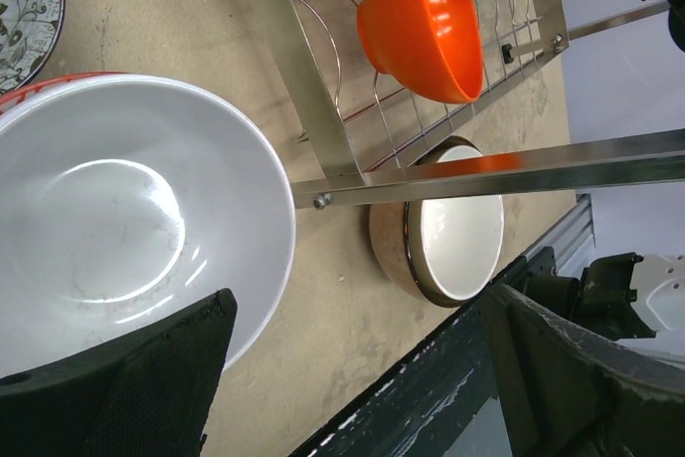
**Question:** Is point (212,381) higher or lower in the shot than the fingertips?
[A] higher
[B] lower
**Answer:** B

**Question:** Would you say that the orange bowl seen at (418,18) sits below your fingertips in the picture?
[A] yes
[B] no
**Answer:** B

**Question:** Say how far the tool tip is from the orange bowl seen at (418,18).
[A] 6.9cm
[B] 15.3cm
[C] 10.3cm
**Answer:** B

